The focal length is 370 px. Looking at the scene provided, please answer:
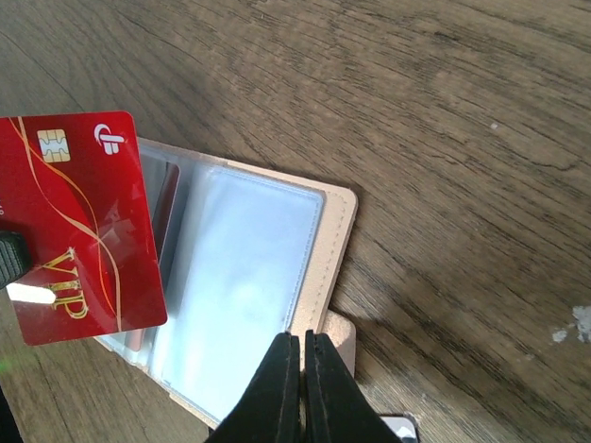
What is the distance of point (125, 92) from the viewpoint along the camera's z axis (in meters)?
0.19

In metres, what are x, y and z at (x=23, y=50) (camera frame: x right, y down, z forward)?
(-0.191, -0.120, 0.256)

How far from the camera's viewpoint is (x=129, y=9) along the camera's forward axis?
0.20 meters

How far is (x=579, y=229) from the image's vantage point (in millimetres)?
94

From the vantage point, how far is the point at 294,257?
0.13m

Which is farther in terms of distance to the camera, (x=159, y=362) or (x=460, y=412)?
(x=159, y=362)

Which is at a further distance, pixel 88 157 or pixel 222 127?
pixel 222 127

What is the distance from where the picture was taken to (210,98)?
0.16 m

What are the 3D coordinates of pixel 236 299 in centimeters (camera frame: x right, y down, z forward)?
(-2.3, 3.0, 14.1)

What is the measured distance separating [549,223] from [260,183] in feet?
0.31

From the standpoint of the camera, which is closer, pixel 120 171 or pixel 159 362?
pixel 120 171

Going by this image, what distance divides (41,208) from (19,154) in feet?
0.06

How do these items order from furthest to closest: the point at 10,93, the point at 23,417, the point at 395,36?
the point at 10,93
the point at 23,417
the point at 395,36

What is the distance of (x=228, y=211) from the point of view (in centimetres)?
14.7

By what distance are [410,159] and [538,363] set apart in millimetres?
67

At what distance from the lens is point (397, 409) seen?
114 millimetres

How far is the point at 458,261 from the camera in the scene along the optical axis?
0.354ft

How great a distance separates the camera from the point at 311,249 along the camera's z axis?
12.8 centimetres

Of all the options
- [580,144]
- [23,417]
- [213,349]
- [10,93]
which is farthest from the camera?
[10,93]

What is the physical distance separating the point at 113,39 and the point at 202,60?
0.07 metres

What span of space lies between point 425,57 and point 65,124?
0.12m

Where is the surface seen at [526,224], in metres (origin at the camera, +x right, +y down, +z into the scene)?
(0.063, 0.001, 0.100)

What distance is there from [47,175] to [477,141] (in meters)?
0.14
